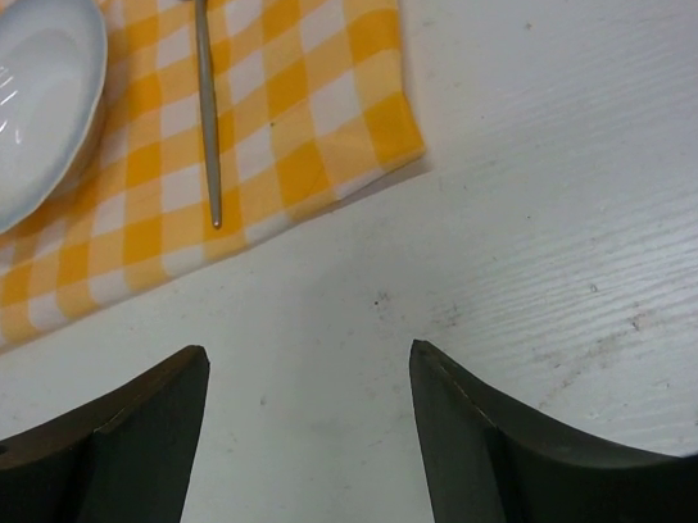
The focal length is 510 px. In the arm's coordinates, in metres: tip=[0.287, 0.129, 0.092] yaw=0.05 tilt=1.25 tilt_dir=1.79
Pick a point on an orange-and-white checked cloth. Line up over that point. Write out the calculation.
Orange-and-white checked cloth: at (316, 119)
Going straight down, the gripper lands at: (392, 384)
Gap right in the picture ≈ -0.022 m
Gap up in the picture ≈ 0.121 m
Picture right, in the arm's axes = (cos(yaw), sin(yaw)) = (cos(0.05), sin(0.05)) = (0.999, 0.050)
Picture up, in the arm's axes = (-sin(yaw), cos(yaw)) = (-0.050, 0.999)
Move = gap right × picture right + gap up × picture up = -0.022 × (0.999, 0.050) + 0.121 × (-0.050, 0.999) = (-0.028, 0.120) m
Target = tip + move = (0.287, 0.129) + (-0.028, 0.120) = (0.259, 0.249) m
Length of the move = √((-0.028)² + 0.120²) = 0.123 m
Already lined up (within 0.02 m)? 0.123 ≥ 0.02, so no
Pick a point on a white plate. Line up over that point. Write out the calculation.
White plate: at (17, 112)
Going straight down, the gripper lands at: (392, 384)
Gap right in the picture ≈ -0.259 m
Gap up in the picture ≈ 0.209 m
Picture right, in the arm's axes = (cos(yaw), sin(yaw)) = (cos(0.05), sin(0.05)) = (0.999, 0.050)
Picture up, in the arm's axes = (-sin(yaw), cos(yaw)) = (-0.050, 0.999)
Move = gap right × picture right + gap up × picture up = -0.259 × (0.999, 0.050) + 0.209 × (-0.050, 0.999) = (-0.269, 0.196) m
Target = tip + move = (0.287, 0.129) + (-0.269, 0.196) = (0.018, 0.325) m
Length of the move = √((-0.269)² + 0.196²) = 0.333 m
Already lined up (within 0.02 m)? 0.333 ≥ 0.02, so no
